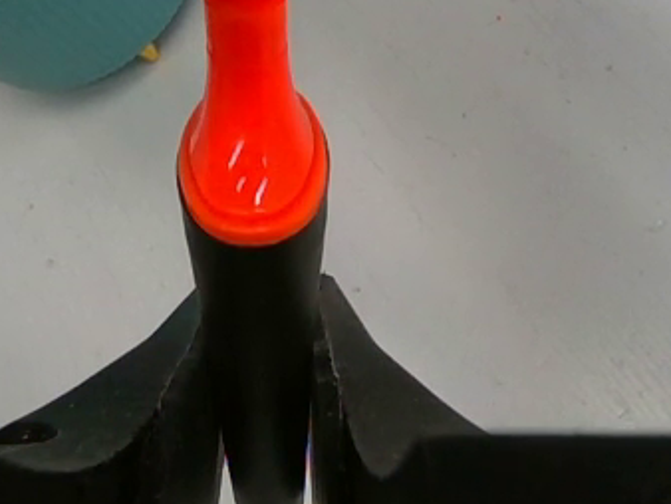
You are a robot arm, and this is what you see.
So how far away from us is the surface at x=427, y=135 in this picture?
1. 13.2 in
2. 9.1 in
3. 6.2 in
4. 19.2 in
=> 1
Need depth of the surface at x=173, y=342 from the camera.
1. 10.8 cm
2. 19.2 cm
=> 1
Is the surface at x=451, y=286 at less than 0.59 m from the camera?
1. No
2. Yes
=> 2
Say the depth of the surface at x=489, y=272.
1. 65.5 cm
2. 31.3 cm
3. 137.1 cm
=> 2
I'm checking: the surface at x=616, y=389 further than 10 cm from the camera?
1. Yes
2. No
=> 1
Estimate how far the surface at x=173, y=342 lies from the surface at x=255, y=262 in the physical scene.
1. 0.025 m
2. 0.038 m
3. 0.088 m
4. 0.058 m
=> 1
